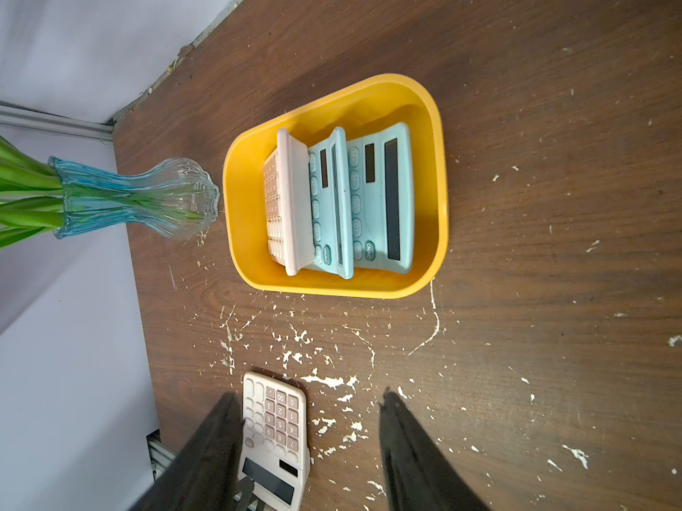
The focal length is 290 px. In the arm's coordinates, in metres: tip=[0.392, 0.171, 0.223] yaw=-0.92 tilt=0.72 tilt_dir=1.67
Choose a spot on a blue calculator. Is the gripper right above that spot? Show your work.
Blue calculator: at (328, 153)
Going straight down, the gripper lands at: (445, 287)
Offset right in the image ≈ -0.091 m
Offset up in the image ≈ 0.113 m
Image right, in the arm's axes = (cos(yaw), sin(yaw)) = (cos(-0.92), sin(-0.92)) = (0.606, -0.796)
Image up, in the arm's axes = (-sin(yaw), cos(yaw)) = (0.796, 0.606)
Move = offset right × image right + offset up × image up = -0.091 × (0.606, -0.796) + 0.113 × (0.796, 0.606) = (0.035, 0.141) m
Target = tip + move = (0.392, 0.171) + (0.035, 0.141) = (0.427, 0.312) m
Distance to move = √(0.035² + 0.141²) = 0.145 m
Lined up (within 0.02 m)? 0.145 ≥ 0.02, so no
